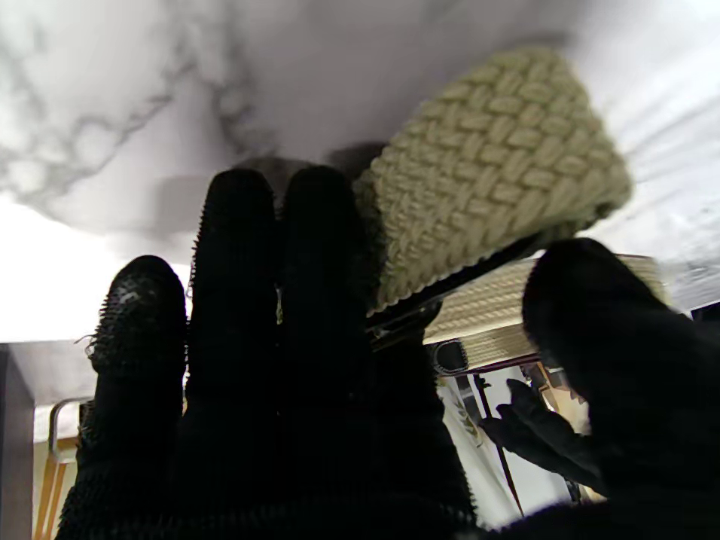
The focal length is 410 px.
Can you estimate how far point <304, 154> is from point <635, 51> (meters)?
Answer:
0.080 m
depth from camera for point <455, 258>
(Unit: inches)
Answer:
3.5 in
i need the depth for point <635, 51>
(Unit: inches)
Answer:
4.1 in
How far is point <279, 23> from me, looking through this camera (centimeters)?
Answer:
6.9 cm
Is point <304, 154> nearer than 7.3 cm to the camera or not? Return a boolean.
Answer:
false
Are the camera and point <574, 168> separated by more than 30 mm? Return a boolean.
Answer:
true
